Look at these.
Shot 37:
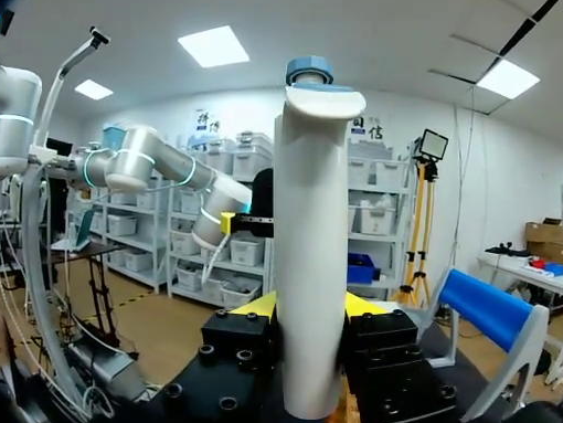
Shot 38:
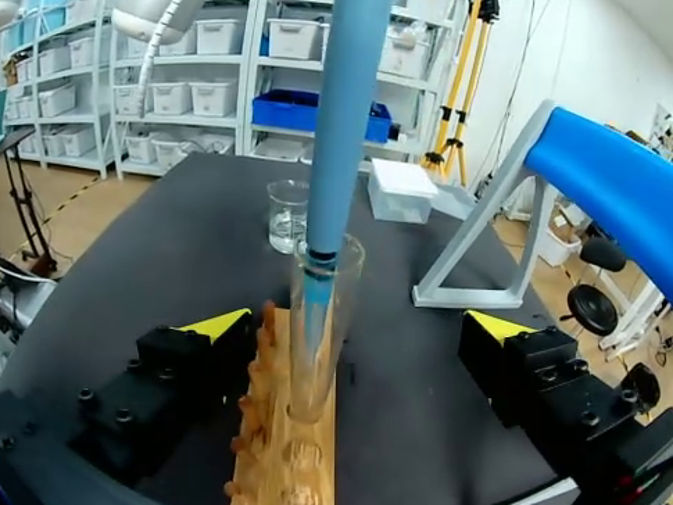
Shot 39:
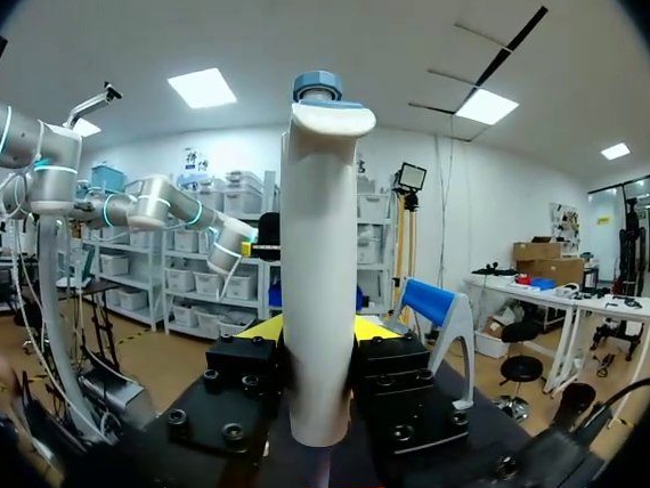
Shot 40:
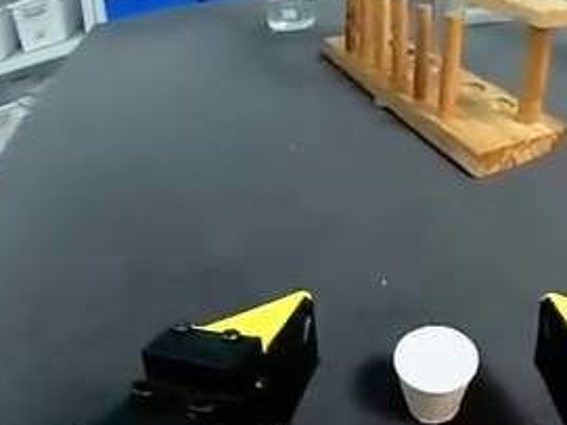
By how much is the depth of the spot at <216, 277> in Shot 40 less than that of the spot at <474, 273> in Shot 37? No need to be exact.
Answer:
1.9 m
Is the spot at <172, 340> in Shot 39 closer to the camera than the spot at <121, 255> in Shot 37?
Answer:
yes
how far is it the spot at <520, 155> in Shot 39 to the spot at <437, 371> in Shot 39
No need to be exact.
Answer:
4.1 m
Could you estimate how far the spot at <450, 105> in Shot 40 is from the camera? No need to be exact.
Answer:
0.2 m
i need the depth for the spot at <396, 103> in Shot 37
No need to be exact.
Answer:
2.3 m
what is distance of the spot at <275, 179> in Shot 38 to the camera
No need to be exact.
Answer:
0.6 m
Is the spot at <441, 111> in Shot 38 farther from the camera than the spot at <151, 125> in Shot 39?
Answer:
no
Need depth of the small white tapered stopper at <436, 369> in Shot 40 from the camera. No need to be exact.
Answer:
0.1 m
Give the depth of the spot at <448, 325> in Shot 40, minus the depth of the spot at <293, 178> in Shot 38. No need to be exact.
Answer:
-0.5 m
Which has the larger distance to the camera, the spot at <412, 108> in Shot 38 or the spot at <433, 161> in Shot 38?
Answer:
the spot at <412, 108> in Shot 38
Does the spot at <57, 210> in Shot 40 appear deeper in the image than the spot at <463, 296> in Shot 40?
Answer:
yes
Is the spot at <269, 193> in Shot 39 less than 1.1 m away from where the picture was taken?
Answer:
no
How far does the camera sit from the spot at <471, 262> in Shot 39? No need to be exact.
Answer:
2.7 m
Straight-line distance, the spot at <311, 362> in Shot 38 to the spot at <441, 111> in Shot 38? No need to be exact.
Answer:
1.8 m
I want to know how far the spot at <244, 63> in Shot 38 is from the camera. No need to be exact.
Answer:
1.4 m
